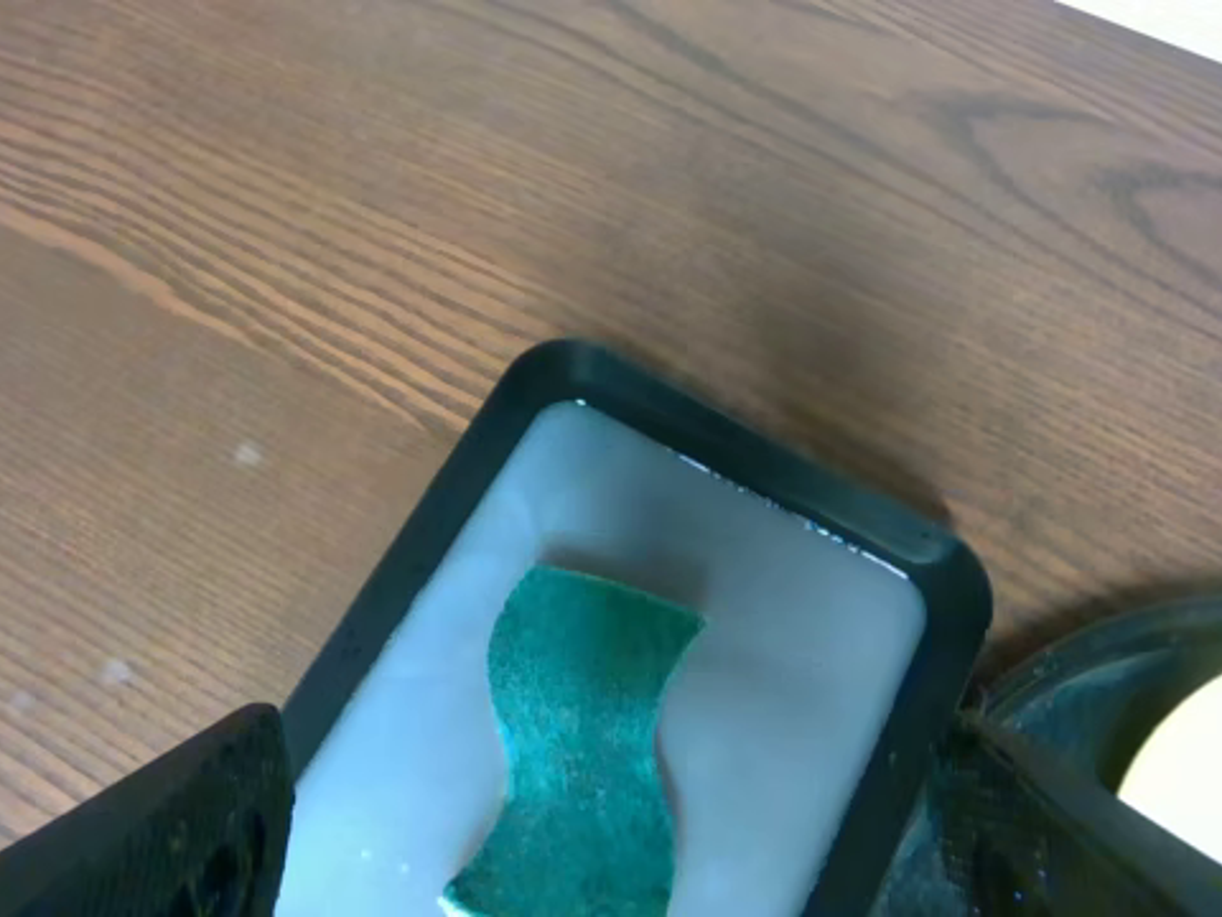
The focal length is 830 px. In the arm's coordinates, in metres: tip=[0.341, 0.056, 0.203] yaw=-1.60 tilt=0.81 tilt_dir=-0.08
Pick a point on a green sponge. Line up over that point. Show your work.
Green sponge: pixel (574, 857)
Spot straight below the gripper: (578, 760)
Error right in the image ~ 0.000 m
Error up in the image ~ -0.028 m
Image right, in the arm's axes = (cos(yaw), sin(yaw)) = (cos(-1.60), sin(-1.60)) = (-0.029, -1.000)
Image up, in the arm's axes = (-sin(yaw), cos(yaw)) = (1.000, -0.029)
Move = error right * image right + error up * image up = 0.000 * (-0.029, -1.000) + (-0.028) * (1.000, -0.029) = (-0.028, 0.001) m
New position = tip + move = (0.341, 0.056) + (-0.028, 0.001) = (0.313, 0.057) m
Length of the move = sqrt((-0.028)**2 + 0.001**2) = 0.028 m
Lined up before the move (within 0.02 m)? 0.028 >= 0.02, so no
